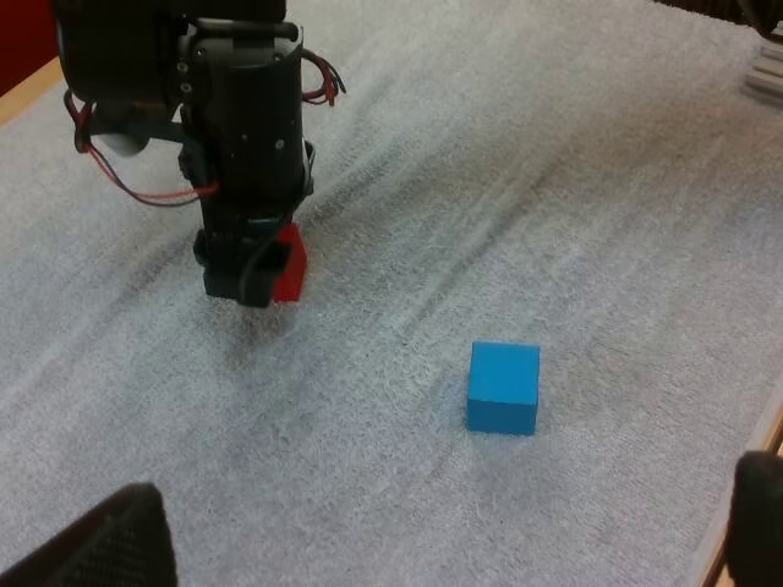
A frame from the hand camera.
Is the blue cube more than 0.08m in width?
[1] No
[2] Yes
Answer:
[1] No
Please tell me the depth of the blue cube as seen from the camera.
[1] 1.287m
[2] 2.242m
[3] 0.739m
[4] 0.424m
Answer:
[4] 0.424m
